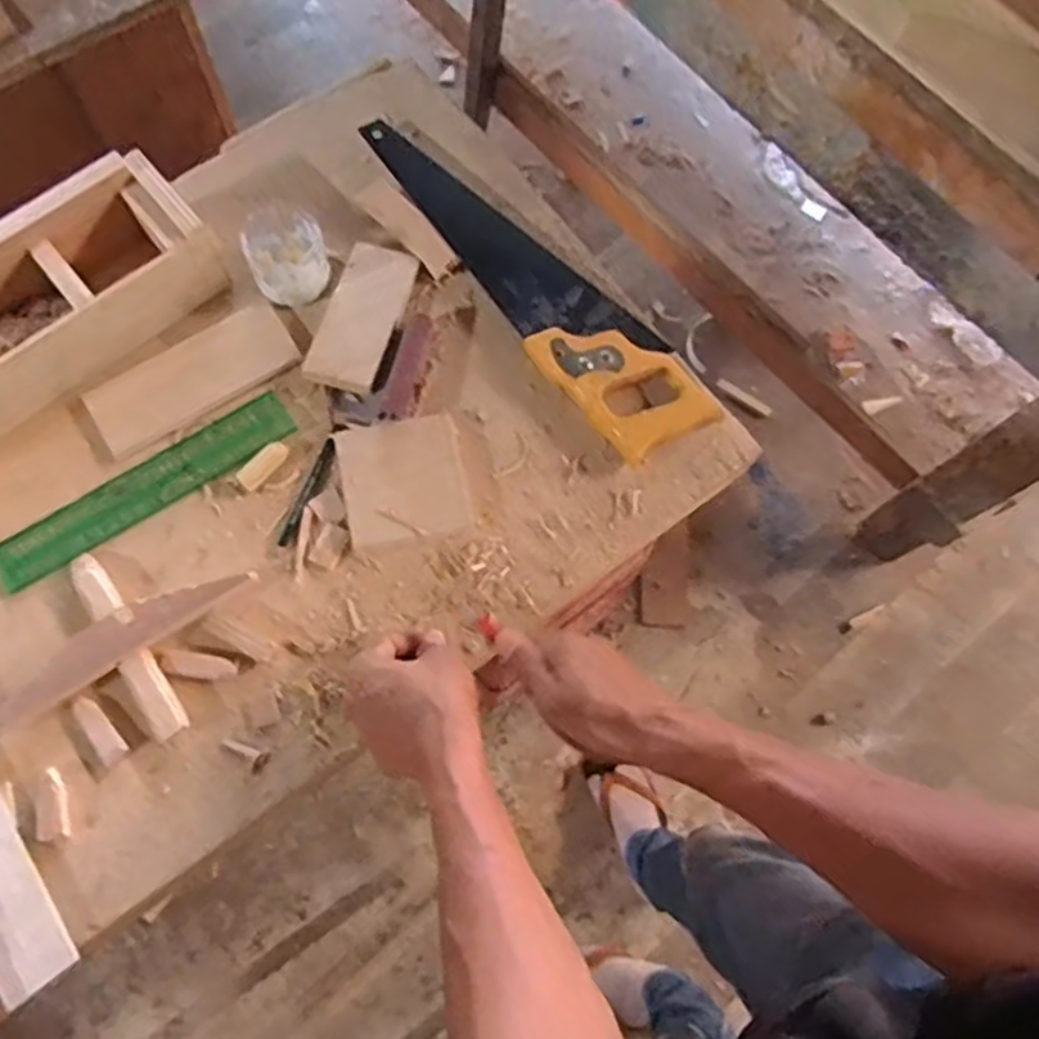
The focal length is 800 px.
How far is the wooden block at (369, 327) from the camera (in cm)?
68.3
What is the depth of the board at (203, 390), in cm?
66.6
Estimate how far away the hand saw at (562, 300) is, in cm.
69.7
